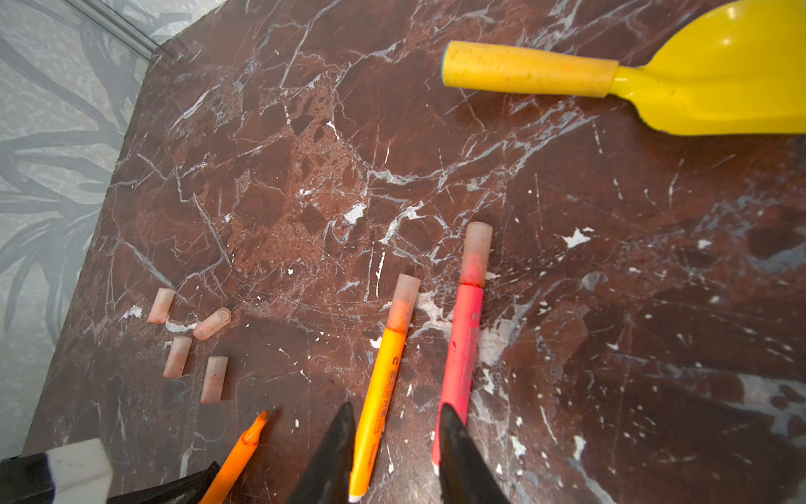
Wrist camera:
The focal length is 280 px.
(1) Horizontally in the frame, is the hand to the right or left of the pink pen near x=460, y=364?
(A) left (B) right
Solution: A
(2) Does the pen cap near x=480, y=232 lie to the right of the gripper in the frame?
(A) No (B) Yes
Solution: B
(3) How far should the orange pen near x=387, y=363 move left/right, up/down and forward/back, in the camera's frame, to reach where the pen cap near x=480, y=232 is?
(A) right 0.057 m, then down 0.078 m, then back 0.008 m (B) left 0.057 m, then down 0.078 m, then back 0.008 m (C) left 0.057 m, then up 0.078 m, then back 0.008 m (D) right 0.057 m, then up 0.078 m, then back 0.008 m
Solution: D
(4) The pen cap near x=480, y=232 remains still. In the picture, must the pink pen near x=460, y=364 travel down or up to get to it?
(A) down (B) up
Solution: B
